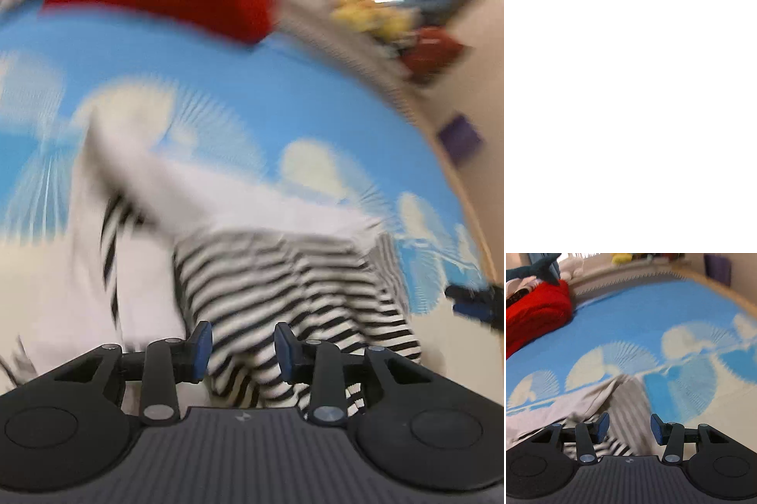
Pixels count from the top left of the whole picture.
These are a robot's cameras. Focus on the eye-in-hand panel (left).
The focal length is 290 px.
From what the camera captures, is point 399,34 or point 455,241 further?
point 399,34

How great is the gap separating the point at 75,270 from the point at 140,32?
0.498 metres

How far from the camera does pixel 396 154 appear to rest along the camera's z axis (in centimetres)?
65.7

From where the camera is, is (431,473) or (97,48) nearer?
(431,473)

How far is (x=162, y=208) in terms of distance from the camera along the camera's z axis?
0.809 feet

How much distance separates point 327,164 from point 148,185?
324 millimetres

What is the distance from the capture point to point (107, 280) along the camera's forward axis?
220 millimetres

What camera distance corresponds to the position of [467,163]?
3.617 ft

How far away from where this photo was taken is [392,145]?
26.44 inches

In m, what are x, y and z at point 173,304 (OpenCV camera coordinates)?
(-0.065, 0.044, 0.234)

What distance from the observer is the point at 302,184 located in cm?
40.6

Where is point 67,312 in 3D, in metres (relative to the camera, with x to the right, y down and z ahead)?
(-0.151, 0.048, 0.198)

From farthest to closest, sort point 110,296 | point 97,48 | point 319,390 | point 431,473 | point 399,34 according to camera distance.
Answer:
point 399,34 → point 97,48 → point 110,296 → point 319,390 → point 431,473

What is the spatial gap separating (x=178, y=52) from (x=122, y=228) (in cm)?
39.8

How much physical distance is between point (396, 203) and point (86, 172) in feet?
1.754

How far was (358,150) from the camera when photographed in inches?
21.54

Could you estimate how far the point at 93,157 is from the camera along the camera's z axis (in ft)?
0.784
